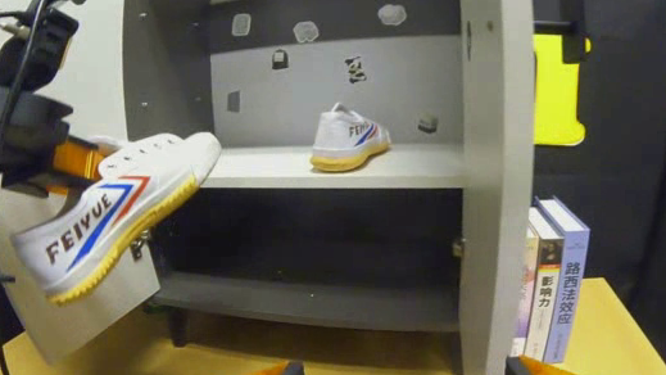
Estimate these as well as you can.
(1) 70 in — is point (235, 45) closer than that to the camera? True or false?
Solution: true
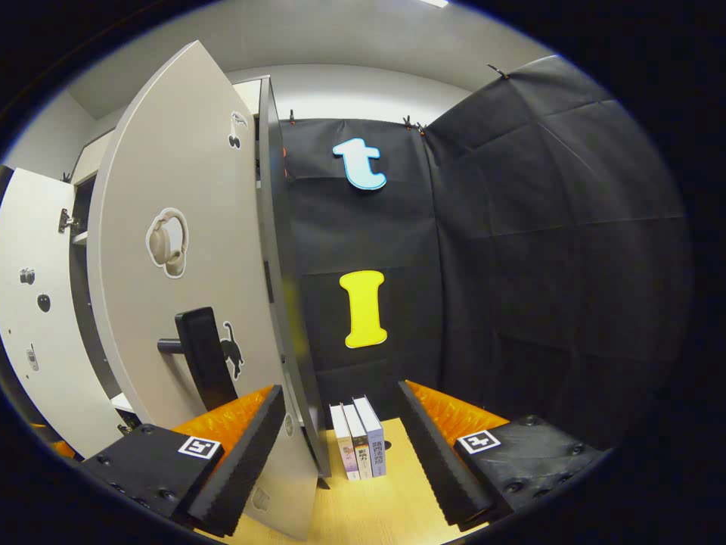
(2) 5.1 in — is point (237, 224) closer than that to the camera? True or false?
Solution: false
